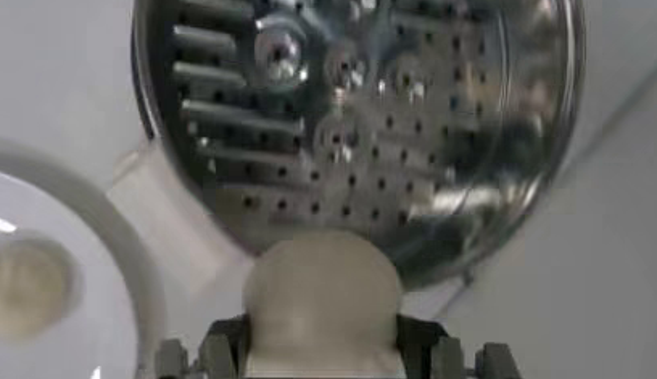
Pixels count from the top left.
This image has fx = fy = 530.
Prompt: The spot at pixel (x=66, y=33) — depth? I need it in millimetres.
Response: 442 mm from the camera.

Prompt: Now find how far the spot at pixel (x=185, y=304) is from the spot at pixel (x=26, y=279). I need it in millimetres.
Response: 140 mm

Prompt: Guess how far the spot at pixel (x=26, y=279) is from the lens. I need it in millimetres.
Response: Roughly 422 mm from the viewpoint.

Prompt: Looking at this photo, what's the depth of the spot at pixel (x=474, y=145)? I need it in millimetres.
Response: I'd estimate 413 mm.

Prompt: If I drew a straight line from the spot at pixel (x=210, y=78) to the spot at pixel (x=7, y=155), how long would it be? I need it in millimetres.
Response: Around 216 mm, point to point.

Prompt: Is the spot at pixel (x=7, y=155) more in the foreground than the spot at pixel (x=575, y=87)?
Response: no

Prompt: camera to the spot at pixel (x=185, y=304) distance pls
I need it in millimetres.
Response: Close to 494 mm.

